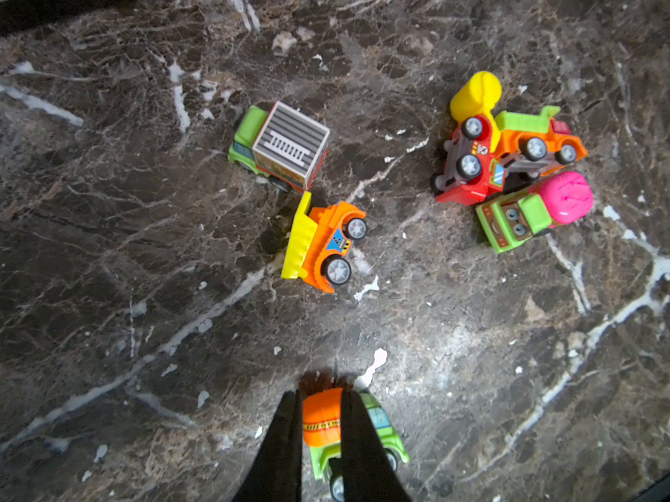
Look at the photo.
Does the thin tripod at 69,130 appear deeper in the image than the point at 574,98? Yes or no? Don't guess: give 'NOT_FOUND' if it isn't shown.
NOT_FOUND
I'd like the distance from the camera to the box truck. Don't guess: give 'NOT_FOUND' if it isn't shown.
The box truck sits about 5.1 inches away.
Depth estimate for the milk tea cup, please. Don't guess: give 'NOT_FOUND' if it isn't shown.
NOT_FOUND
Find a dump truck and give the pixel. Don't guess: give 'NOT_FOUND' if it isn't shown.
323,243
